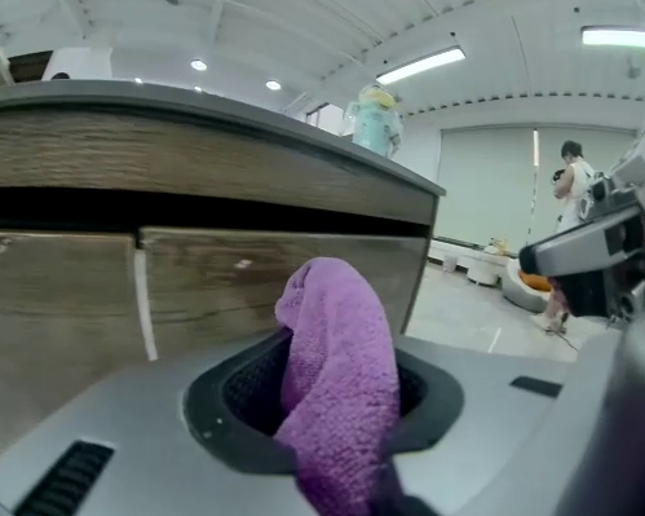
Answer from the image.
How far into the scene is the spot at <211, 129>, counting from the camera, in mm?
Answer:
roughly 100 mm
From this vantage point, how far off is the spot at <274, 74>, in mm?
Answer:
roughly 2132 mm
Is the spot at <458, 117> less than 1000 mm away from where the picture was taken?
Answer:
no
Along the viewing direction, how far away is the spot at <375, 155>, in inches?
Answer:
roughly 7.2 in
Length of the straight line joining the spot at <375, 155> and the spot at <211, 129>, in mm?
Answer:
roughly 155 mm
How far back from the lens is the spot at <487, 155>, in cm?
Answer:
roughly 247.7 cm
